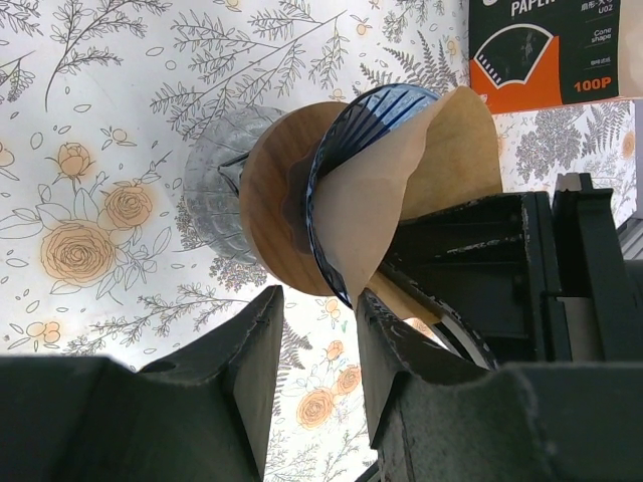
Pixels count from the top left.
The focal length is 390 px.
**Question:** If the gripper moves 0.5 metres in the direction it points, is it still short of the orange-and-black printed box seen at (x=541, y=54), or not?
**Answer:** no

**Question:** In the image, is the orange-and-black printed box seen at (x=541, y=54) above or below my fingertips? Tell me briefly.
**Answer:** In the image, the orange-and-black printed box seen at (x=541, y=54) is above the fingertips.

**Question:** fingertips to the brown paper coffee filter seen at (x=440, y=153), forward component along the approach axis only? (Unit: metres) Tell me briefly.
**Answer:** Around 0.060 metres to go.

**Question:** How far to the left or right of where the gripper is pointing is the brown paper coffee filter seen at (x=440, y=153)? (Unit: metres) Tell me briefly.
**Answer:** From here, 0.053 metres to the right.

